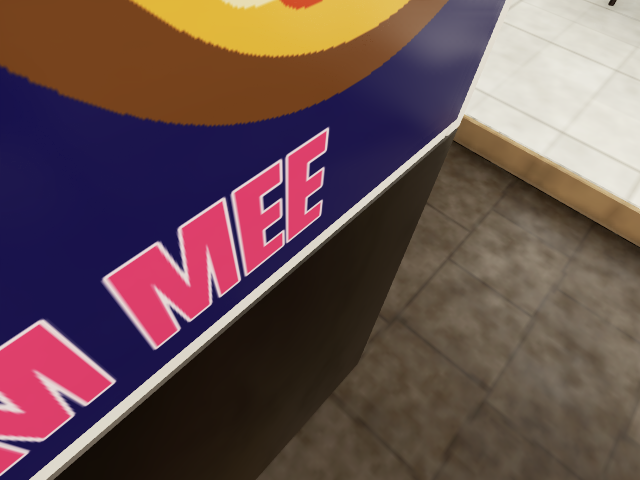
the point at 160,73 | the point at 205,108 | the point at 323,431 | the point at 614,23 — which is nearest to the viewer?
the point at 160,73

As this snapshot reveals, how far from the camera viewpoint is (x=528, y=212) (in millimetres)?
1417

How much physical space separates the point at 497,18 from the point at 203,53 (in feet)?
0.855

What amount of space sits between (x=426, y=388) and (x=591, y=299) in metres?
0.618

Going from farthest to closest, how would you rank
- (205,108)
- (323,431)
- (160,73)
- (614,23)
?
(614,23)
(323,431)
(205,108)
(160,73)

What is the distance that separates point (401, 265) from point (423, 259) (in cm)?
7.8

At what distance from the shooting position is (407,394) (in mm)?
1025

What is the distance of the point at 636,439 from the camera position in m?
0.997

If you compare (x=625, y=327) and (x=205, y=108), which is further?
(x=625, y=327)

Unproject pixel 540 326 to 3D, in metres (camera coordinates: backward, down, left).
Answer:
(-1.161, 0.250, -0.637)

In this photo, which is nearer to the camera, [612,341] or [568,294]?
[612,341]

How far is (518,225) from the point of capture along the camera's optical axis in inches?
54.28

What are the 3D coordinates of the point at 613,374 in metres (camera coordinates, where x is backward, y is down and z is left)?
(-1.091, 0.365, -0.797)

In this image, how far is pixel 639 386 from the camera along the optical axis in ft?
3.532

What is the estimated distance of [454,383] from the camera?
104.9 centimetres

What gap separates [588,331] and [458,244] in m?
0.436

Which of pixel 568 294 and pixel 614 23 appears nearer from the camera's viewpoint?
pixel 568 294

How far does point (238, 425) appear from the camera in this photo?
436 mm

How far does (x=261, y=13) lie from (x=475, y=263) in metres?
1.263

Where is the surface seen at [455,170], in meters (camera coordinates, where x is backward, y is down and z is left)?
(-1.517, -0.262, -0.512)

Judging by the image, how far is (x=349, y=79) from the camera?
0.193m

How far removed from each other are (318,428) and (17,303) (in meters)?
0.950

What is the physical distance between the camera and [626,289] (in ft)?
4.115
